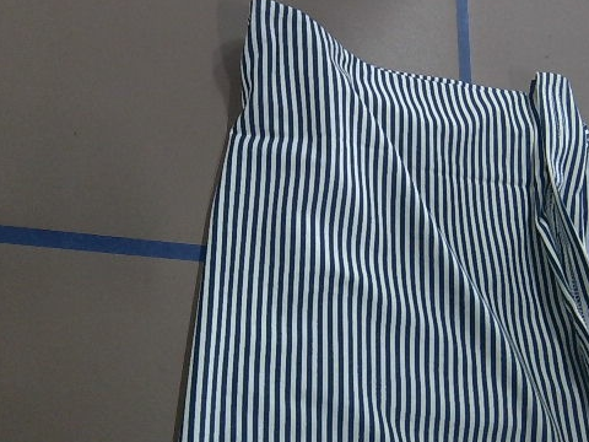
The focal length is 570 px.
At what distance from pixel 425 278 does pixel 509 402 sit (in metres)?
0.091

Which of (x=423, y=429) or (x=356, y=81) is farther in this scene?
(x=356, y=81)

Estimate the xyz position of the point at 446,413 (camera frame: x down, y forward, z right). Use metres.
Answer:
(0.116, 0.347, 0.092)

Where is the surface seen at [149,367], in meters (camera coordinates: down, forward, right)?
(0.081, 0.319, -0.080)

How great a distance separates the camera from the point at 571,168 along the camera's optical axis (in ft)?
1.345

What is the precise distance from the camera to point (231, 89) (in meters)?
0.378

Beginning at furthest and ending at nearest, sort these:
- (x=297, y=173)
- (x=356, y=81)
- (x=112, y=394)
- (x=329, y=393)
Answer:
(x=356, y=81) > (x=297, y=173) > (x=329, y=393) > (x=112, y=394)

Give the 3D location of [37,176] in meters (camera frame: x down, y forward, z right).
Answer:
(-0.026, 0.334, -0.149)

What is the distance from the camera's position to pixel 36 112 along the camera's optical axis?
0.344 m

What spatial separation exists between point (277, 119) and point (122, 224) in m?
0.116

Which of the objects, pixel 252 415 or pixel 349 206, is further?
pixel 349 206

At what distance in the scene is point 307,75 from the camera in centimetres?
37.2

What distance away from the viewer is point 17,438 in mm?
296

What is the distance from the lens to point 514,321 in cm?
37.3

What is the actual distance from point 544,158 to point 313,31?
0.190 meters

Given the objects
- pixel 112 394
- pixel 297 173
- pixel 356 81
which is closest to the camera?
pixel 112 394

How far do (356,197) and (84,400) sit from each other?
0.197 m

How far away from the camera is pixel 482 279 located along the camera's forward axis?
0.374 meters

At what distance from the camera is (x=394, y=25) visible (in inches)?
16.57

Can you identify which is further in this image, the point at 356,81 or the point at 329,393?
the point at 356,81

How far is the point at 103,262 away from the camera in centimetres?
32.9

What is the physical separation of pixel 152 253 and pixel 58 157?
0.080 m

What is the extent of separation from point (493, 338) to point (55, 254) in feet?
0.872
